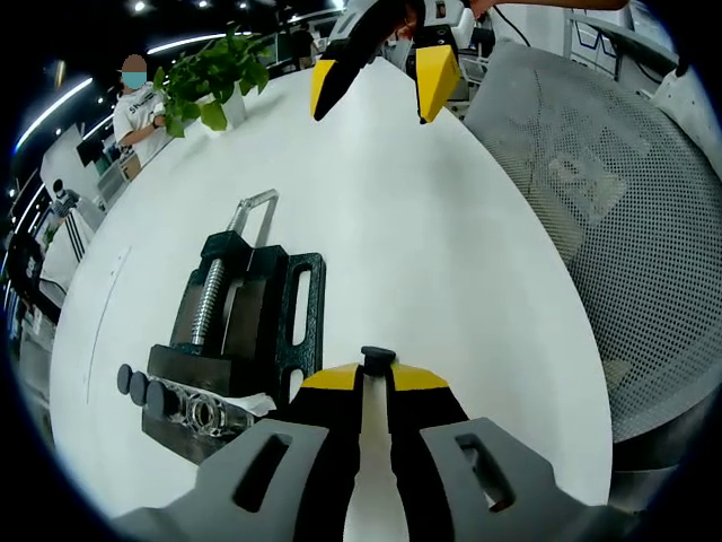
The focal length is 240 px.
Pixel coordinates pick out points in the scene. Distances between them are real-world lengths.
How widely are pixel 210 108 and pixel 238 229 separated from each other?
1.640ft

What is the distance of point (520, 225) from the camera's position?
0.17 metres

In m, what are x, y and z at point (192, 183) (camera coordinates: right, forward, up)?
(-0.320, 0.328, 0.144)

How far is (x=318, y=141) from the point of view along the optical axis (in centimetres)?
30.9

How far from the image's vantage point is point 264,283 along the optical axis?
13.7 centimetres

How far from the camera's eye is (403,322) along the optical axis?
0.14 metres

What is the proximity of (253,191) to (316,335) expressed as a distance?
20.7cm

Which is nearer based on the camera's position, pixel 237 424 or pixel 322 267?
pixel 237 424

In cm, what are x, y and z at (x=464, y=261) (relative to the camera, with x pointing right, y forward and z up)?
(6.7, 15.9, 0.1)

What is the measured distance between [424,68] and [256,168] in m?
0.27

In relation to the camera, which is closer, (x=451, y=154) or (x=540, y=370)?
(x=540, y=370)

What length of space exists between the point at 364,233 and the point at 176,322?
163 millimetres

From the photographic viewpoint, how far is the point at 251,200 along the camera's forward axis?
18.5 centimetres

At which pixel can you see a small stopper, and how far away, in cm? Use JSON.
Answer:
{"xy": [379, 359], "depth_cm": 11.9}

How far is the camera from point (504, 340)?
0.12 meters

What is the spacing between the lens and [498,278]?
0.482 ft

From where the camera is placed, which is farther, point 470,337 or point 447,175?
point 447,175

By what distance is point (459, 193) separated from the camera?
0.20 m
